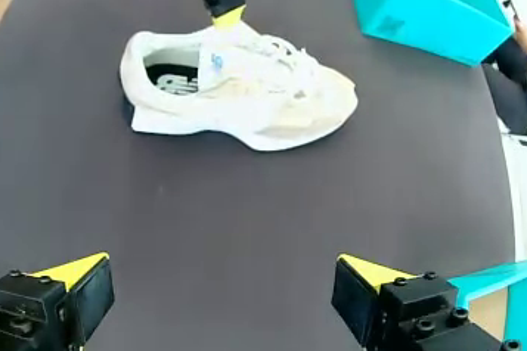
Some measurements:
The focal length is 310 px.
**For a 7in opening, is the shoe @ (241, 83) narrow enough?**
Yes

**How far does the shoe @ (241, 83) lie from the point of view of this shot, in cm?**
Approx. 29.9cm

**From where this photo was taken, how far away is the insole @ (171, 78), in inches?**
Approx. 14.2in

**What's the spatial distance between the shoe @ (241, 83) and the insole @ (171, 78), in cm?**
Approx. 10.2cm

